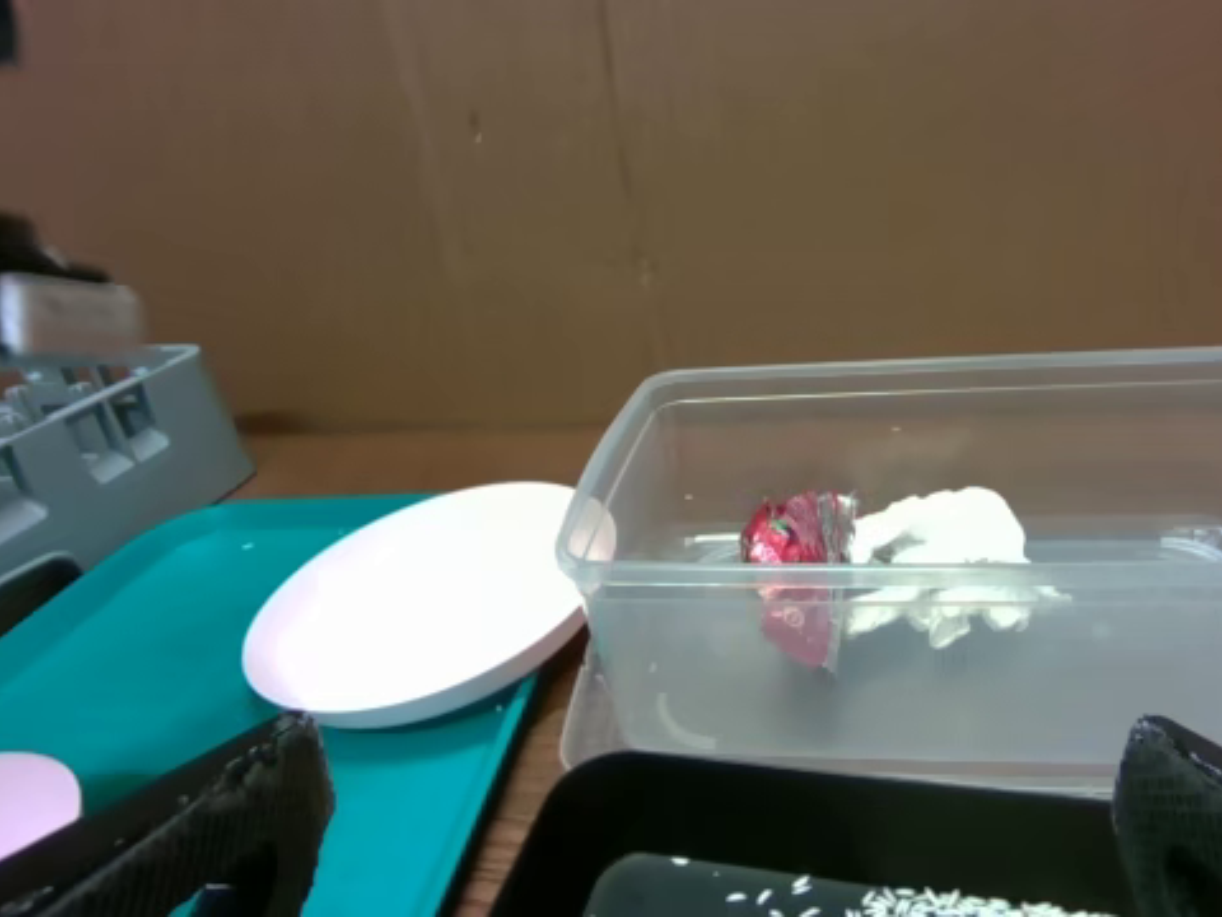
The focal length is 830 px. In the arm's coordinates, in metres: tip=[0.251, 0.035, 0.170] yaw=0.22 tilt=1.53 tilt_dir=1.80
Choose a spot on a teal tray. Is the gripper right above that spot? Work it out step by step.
Teal tray: at (105, 689)
Going straight down, the gripper lands: below the image
Error right in the image ≈ -0.327 m
Error up in the image ≈ 0.239 m
Image right, in the arm's axes = (cos(yaw), sin(yaw)) = (cos(0.22), sin(0.22)) = (0.976, 0.218)
Image up, in the arm's axes = (-sin(yaw), cos(yaw)) = (-0.218, 0.976)
Move = error right × image right + error up × image up = -0.327 × (0.976, 0.218) + 0.239 × (-0.218, 0.976) = (-0.371, 0.162) m
Target = tip + move = (0.251, 0.035) + (-0.371, 0.162) = (-0.120, 0.197) m
Distance to move = √((-0.371)² + 0.162²) = 0.405 m
Lined up (within 0.02 m)? 0.405 ≥ 0.02, so no
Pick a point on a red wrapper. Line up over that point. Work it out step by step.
Red wrapper: at (803, 531)
Going straight down, the gripper lands: below the image
Error right in the image ≈ 0.025 m
Error up in the image ≈ 0.276 m
Image right, in the arm's axes = (cos(yaw), sin(yaw)) = (cos(0.22), sin(0.22)) = (0.976, 0.218)
Image up, in the arm's axes = (-sin(yaw), cos(yaw)) = (-0.218, 0.976)
Move = error right × image right + error up × image up = 0.025 × (0.976, 0.218) + 0.276 × (-0.218, 0.976) = (-0.036, 0.275) m
Target = tip + move = (0.251, 0.035) + (-0.036, 0.275) = (0.215, 0.310) m
Distance to move = √((-0.036)² + 0.275²) = 0.277 m
Already lined up (within 0.02 m)? 0.277 ≥ 0.02, so no
